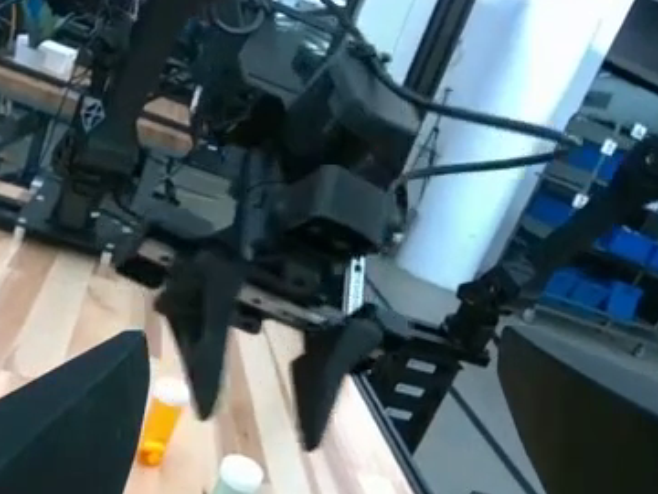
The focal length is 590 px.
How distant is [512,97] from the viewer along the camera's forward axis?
4587 millimetres

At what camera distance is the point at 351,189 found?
332mm

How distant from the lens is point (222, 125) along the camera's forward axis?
16.78 inches

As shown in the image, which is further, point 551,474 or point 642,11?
point 642,11

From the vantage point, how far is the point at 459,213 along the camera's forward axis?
4.93 metres

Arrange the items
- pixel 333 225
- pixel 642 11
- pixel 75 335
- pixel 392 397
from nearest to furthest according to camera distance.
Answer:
pixel 333 225
pixel 75 335
pixel 392 397
pixel 642 11

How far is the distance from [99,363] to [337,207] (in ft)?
0.80

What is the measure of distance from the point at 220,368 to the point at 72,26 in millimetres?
2199

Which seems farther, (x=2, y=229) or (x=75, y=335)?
(x=2, y=229)

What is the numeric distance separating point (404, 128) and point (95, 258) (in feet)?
1.68

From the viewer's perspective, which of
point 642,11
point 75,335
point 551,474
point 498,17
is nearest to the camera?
point 551,474

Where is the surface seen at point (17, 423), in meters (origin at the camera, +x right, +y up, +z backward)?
(-0.036, -0.021, -0.065)

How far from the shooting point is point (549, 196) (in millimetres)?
5505

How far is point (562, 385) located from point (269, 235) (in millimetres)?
264

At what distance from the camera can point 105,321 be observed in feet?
1.95

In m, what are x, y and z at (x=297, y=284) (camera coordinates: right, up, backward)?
(-0.020, -0.022, -0.346)

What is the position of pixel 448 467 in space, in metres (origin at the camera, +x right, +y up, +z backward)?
(0.498, -0.934, -2.562)

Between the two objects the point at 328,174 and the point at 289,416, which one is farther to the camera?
the point at 289,416

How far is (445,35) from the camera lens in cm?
78.3

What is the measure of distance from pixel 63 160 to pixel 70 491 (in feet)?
2.33

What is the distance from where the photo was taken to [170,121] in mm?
2085

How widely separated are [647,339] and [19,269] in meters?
5.91

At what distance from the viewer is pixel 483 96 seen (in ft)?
15.29
